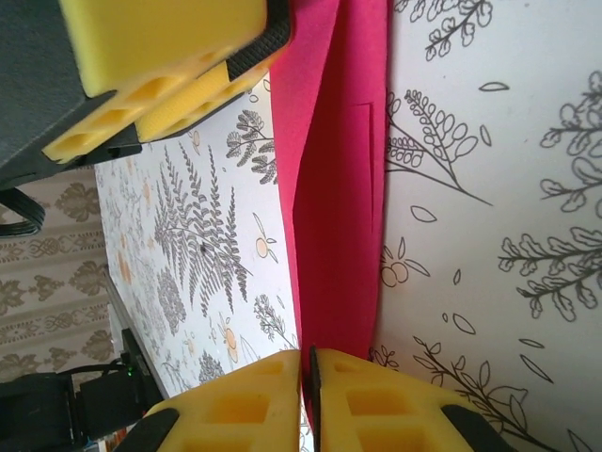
Operator: Where along the depth axis is the sheet @ 339,188, counting from the camera in centimetres?
Robot: approximately 9.2 cm
Operator: Which is nearer in depth, the point at 349,88 or the point at 72,56?
Robot: the point at 72,56
Operator: Please identify which of the point at 38,368 and the point at 425,154 is nearest the camera.
Robot: the point at 425,154
Operator: Give me the range from the camera to the point at 340,145. [centimetres]
Robot: approximately 9.0 cm
